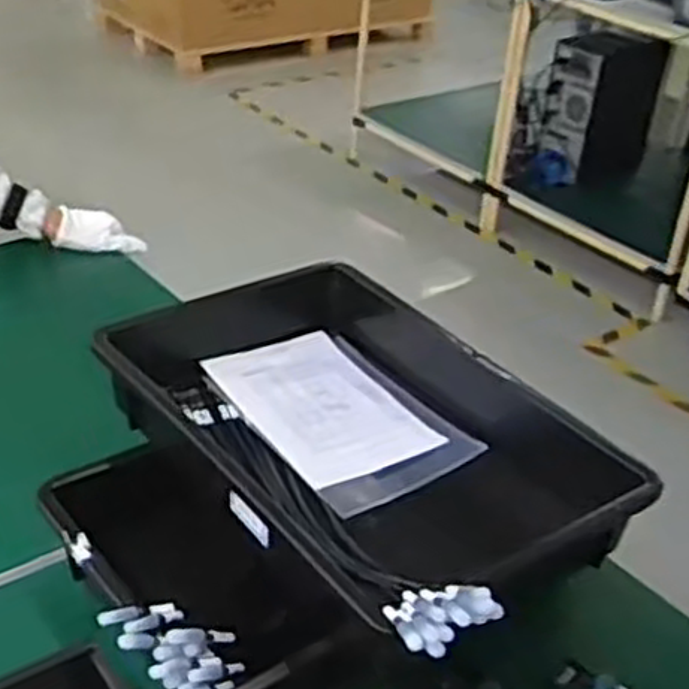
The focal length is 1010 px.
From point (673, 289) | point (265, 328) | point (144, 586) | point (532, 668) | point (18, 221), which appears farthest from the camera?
point (673, 289)

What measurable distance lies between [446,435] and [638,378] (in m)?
1.882

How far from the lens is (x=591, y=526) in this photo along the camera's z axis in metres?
0.793

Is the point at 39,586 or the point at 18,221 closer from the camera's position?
the point at 39,586

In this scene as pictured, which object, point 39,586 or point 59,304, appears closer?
point 39,586

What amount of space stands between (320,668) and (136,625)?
147mm

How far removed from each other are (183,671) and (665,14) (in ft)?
8.107

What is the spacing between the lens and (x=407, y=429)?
93.5cm

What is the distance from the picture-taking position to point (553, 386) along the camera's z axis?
2.876 m

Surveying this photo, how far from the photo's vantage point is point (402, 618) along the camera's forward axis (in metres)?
0.628

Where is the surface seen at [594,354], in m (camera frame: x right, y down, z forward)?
(0.685, 0.032, 2.796)

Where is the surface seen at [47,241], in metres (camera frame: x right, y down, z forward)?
(-0.390, -0.133, 1.349)

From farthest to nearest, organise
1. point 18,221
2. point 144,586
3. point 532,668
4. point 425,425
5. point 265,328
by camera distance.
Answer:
1. point 18,221
2. point 265,328
3. point 425,425
4. point 144,586
5. point 532,668

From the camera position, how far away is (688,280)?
2.684 m

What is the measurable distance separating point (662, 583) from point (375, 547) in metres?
1.652

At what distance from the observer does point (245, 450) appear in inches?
35.09

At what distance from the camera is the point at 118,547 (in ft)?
2.817

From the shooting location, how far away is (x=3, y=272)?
1376 millimetres

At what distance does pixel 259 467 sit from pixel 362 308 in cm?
23.1

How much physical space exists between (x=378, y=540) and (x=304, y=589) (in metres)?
0.082

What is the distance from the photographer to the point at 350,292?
3.407ft

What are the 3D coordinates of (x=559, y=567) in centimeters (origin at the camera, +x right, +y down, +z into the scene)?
(17.3, 17.9, 80.1)

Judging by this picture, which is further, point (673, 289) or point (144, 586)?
point (673, 289)
